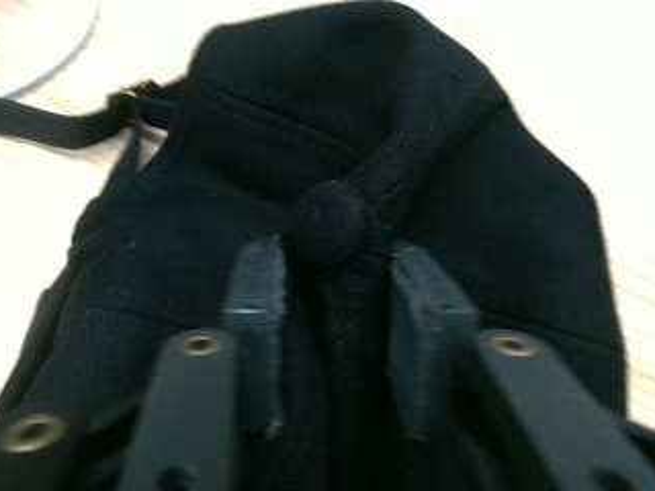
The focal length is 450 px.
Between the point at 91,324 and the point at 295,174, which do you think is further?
the point at 295,174

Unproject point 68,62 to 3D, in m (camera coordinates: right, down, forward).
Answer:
(-0.129, -0.091, 0.210)

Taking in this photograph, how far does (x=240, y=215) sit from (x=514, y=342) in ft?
0.284

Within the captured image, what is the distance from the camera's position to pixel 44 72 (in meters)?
0.204

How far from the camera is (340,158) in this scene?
0.134 metres

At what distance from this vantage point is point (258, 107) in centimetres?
13.1

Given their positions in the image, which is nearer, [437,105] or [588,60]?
[437,105]

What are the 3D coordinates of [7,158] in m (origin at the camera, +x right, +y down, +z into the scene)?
(-0.138, -0.038, 0.180)

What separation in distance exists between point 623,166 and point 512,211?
0.118m

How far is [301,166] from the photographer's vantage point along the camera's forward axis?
0.448 ft

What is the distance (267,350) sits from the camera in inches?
2.97

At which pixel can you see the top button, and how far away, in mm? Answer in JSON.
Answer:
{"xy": [330, 219], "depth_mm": 96}

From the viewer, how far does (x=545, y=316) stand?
0.365 ft

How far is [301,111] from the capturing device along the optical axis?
0.132 meters

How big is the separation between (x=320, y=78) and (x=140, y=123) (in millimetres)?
102

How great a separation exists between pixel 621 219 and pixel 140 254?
0.616 feet

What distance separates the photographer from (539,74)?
0.232 meters

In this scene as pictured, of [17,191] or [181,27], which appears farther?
[181,27]
